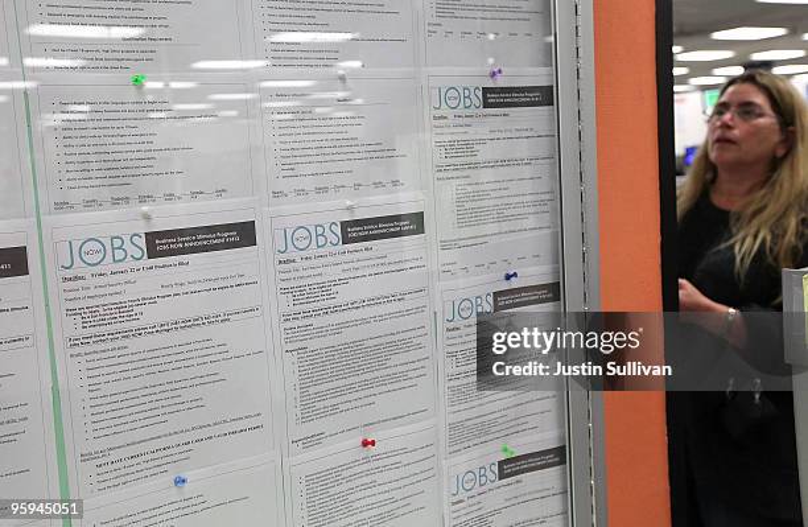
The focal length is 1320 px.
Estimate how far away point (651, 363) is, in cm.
167.2
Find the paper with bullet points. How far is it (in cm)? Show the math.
Location: (159, 342)
Endpoints: (159, 477), (164, 210)
Span in pixels = √((164 − 159)² + (477 − 210)²) = 267 px
Actual span ≈ 26.5 cm
Distance = focal length × actual span ÷ span in pixels = 1320 × 26.5 ÷ 267 = 131.0 cm
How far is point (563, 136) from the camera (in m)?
1.561
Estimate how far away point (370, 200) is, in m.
1.439
